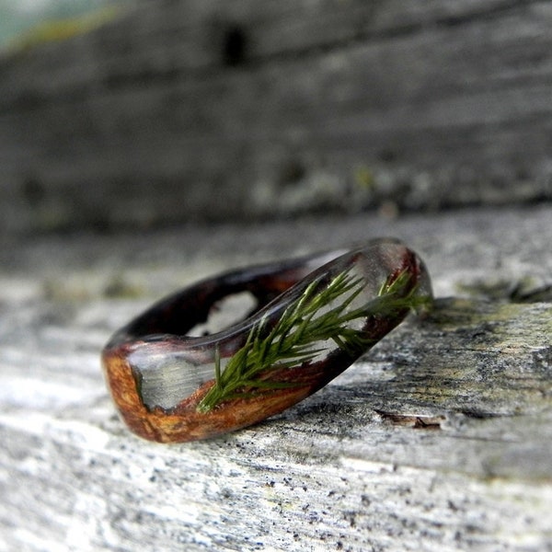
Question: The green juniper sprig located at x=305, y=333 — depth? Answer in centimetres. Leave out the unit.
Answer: 6.4

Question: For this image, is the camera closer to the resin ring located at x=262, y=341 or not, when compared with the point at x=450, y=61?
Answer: Yep.

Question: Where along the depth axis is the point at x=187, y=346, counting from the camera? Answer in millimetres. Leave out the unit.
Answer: 65

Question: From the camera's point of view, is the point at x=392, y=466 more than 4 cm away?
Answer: Yep.

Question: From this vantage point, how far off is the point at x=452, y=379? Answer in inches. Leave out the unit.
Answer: 2.5

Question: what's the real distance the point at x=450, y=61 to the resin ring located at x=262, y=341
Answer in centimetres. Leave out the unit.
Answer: 4.3

